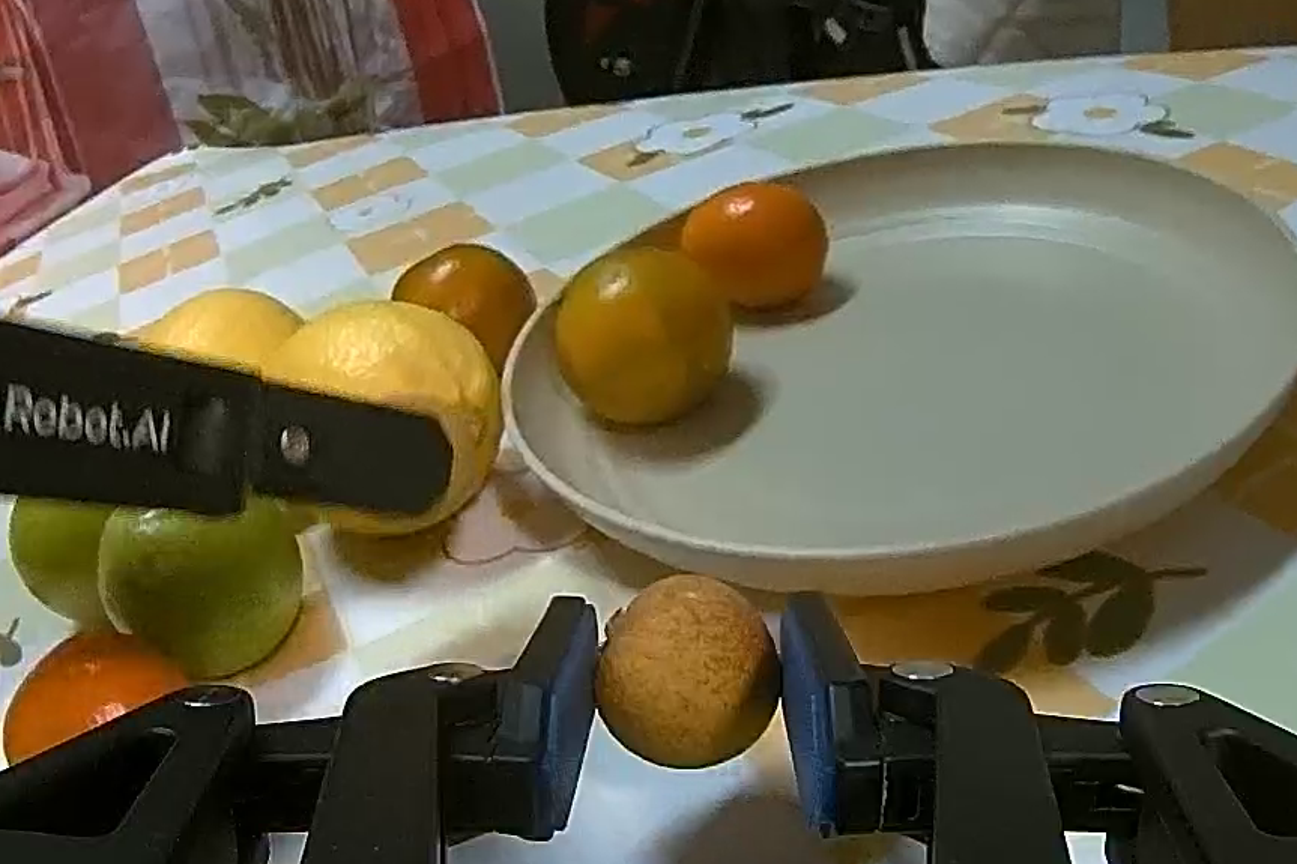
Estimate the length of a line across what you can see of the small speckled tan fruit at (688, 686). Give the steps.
Actual span: about 2.4 cm
Opposite edges: (688, 574), (688, 770)
Apparent span = 770 - 574 = 196 px
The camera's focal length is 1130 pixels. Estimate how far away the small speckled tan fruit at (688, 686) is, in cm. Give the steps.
Distance = focal length * actual span / apparent span = 1130 * 2.4 / 196 = 13.8 cm
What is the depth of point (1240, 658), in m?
0.175
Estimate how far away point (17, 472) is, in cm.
10.1
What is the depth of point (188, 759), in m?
0.075
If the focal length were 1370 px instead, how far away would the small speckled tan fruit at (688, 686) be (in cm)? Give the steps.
Distance = focal length * actual span / apparent span = 1370 * 2.4 / 196 = 16.8 cm
